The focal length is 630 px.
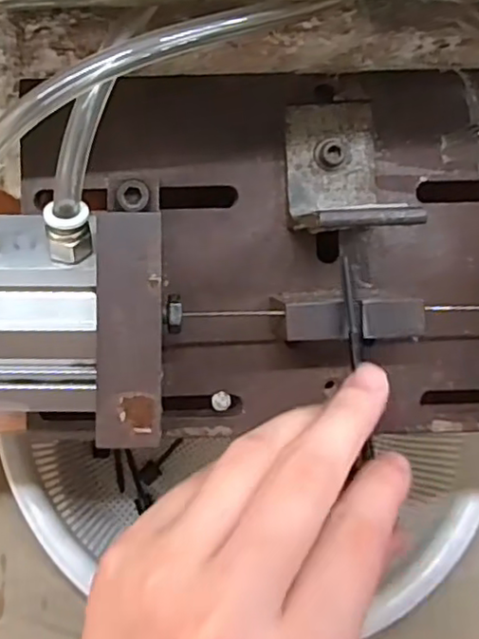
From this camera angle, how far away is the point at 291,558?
171 mm

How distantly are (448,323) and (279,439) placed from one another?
0.112 m

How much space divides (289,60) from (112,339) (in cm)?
15.5

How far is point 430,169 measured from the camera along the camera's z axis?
264 millimetres

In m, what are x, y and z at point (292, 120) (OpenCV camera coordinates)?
(0.021, -0.080, 0.249)

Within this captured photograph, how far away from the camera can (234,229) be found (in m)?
0.256

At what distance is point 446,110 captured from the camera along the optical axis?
0.860 ft

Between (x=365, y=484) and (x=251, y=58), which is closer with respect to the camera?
(x=365, y=484)

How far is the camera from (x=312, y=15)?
26.4 centimetres

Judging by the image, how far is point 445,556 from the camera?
46.0cm

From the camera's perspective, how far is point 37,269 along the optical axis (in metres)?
0.194

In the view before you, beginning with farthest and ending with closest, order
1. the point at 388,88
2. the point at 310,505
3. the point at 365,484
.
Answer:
the point at 388,88 > the point at 365,484 > the point at 310,505

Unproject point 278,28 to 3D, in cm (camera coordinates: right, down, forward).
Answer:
(1.6, -12.5, 26.2)

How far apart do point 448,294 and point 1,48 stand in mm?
212

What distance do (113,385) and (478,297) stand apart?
0.161 meters

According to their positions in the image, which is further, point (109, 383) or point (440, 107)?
point (440, 107)

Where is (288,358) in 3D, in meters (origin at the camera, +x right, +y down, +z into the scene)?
(0.019, 0.015, 0.269)

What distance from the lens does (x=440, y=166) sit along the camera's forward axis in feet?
0.868

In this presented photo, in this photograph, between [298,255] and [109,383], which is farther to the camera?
[298,255]

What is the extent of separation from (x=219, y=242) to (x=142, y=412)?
0.090 meters

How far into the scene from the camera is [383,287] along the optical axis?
0.267 metres

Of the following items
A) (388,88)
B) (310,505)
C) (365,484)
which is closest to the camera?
(310,505)
